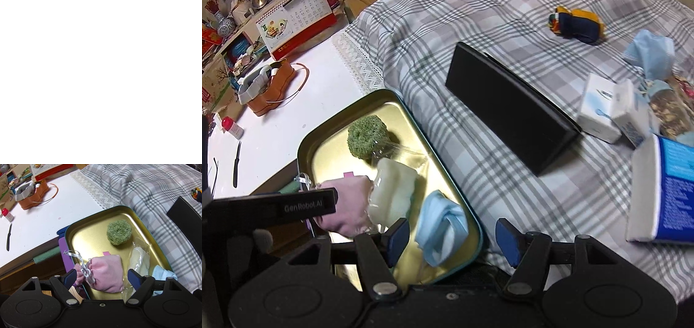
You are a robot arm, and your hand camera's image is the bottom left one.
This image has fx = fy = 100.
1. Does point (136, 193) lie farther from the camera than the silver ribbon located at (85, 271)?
yes
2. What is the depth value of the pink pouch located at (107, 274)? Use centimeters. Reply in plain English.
The scene depth at the pink pouch located at (107, 274) is 19.2 cm.
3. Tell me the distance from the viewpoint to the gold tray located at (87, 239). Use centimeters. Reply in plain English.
In this image, the depth of the gold tray located at (87, 239) is roughly 27.7 cm.
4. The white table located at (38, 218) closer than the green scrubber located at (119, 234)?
no
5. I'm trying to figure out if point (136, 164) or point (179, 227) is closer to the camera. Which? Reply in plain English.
Between point (136, 164) and point (179, 227), the one closer to the camera is point (179, 227).
